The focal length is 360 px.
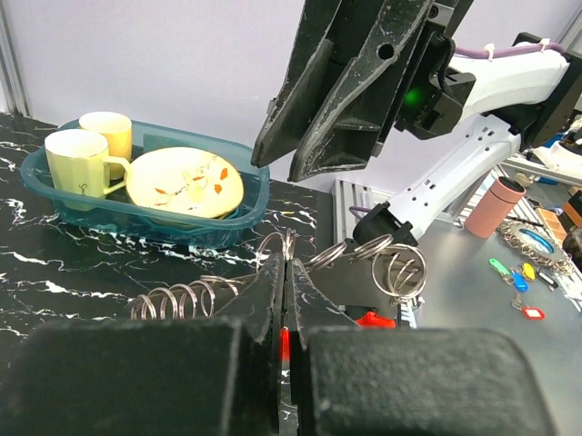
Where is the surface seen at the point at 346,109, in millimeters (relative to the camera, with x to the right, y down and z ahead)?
(29, -59, 188)

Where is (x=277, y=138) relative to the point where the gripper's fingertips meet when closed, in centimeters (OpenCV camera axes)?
(-0.5, -5.8, 1.5)

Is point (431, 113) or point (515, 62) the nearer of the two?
point (431, 113)

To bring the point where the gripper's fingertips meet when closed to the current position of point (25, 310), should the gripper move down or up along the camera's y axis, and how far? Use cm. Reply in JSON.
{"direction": "down", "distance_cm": 9.1}

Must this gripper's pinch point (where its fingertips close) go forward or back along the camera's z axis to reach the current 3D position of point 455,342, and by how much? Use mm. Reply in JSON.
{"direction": "back", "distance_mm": 116}

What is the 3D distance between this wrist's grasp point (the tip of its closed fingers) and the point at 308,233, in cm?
53.5

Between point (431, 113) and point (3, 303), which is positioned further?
point (3, 303)

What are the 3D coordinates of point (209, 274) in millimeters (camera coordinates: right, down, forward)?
(-128, 83, 549)

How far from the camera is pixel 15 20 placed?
2.221 ft

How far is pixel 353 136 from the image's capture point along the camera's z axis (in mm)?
208

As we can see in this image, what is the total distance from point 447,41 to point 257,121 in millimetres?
548

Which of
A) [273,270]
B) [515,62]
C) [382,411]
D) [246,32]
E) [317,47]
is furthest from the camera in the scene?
[246,32]

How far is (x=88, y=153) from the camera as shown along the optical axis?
51.7 centimetres

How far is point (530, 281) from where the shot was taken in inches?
28.98

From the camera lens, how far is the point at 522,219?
93.0 cm

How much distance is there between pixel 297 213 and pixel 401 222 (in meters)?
0.262

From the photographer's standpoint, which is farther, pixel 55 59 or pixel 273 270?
pixel 55 59

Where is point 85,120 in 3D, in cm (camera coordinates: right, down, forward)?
(-34.9, -17.1, 59.4)

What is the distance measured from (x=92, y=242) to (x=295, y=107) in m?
0.490

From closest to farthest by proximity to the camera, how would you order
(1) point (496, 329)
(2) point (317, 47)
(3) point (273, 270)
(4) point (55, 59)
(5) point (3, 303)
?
(3) point (273, 270) < (2) point (317, 47) < (5) point (3, 303) < (1) point (496, 329) < (4) point (55, 59)

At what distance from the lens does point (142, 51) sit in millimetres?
699

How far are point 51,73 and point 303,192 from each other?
0.587 m

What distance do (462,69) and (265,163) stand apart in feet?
0.913

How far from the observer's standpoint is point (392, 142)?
790 mm

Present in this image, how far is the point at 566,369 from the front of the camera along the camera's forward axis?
579 mm

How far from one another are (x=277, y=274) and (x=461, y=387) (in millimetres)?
88

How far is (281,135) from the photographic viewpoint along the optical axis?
166 mm
